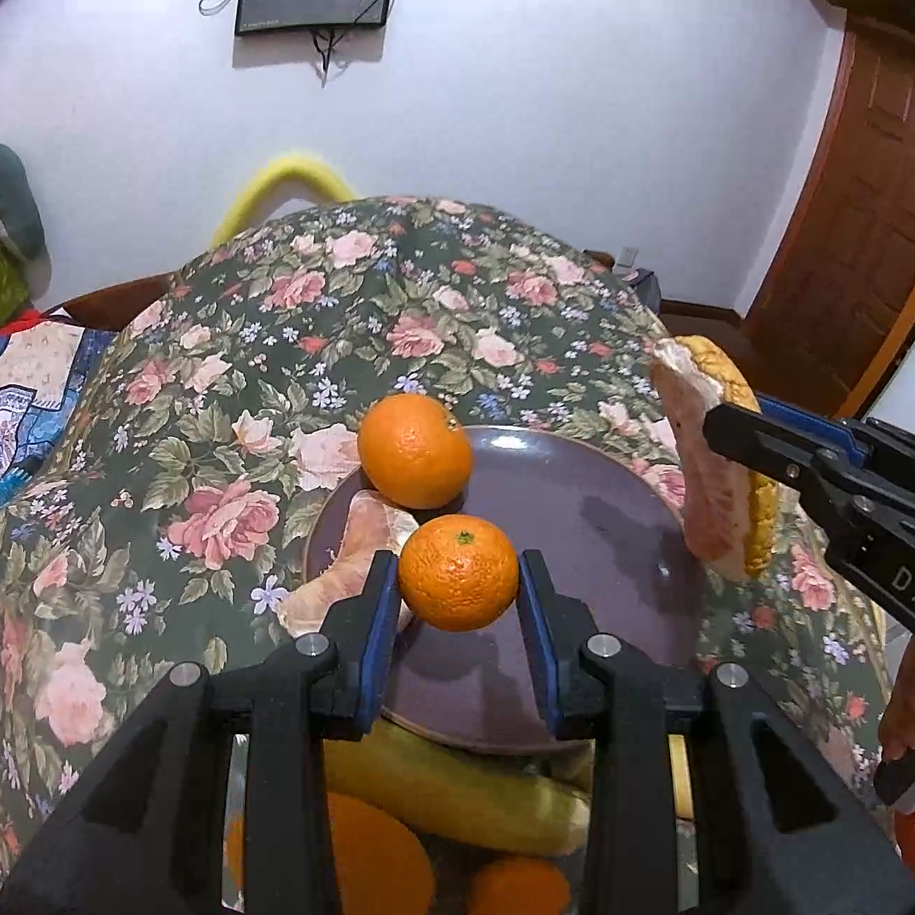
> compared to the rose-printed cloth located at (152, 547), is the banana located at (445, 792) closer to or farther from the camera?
closer
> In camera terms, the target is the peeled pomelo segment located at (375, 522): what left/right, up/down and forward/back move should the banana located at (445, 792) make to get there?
left by 3.7 cm, up by 7.9 cm and forward by 9.6 cm
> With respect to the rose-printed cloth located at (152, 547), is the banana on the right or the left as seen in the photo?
right
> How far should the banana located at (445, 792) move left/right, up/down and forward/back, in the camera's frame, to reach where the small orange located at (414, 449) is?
left by 1.7 cm, up by 11.4 cm and forward by 9.2 cm
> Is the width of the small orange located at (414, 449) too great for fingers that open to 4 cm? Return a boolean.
true
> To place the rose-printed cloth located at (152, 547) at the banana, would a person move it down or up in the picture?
down
